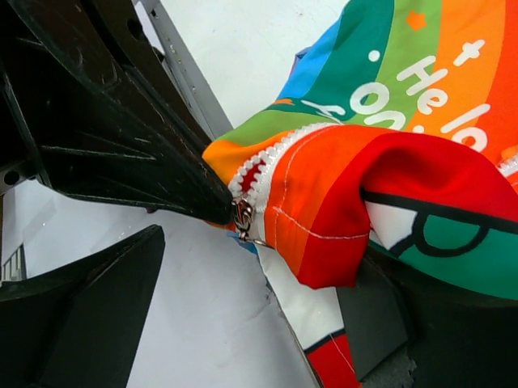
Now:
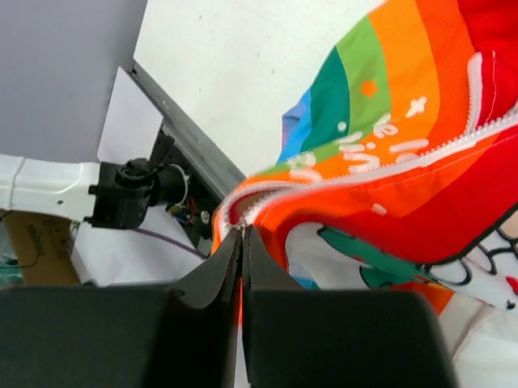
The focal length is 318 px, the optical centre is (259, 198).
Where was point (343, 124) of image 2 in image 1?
[376, 53]
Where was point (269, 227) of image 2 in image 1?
moved
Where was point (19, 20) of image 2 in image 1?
out of view
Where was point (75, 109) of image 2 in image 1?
hidden
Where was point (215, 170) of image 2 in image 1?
[199, 115]
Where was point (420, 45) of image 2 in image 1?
out of view
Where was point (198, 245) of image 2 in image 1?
hidden
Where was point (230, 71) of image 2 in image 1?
[254, 13]
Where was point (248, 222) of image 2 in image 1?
moved
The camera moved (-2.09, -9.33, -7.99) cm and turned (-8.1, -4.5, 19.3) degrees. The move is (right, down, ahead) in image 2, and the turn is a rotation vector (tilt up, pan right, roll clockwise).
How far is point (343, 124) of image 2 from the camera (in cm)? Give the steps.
Match in image 1: (376, 53)
Lens distortion: small
Without the rotation = (376, 53) rotated by (8.1, 4.5, -19.3) degrees = (347, -50)
Disparity in y = -50 - 124 = -174 px
Pixels from centre = -50 - 198 = -248 px
Depth = (focal length × move down - pixels from centre × move ahead) / disparity = (318 × (-9.33) - (-248) × (-7.99)) / (-174) = (-2966.94 - 1981.52) / (-174) = -4948.46 / (-174) = 28.4 cm
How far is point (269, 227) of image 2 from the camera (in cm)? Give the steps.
Match in image 1: it moved, so can't triangulate
Estimated depth ≈ 14.9 cm
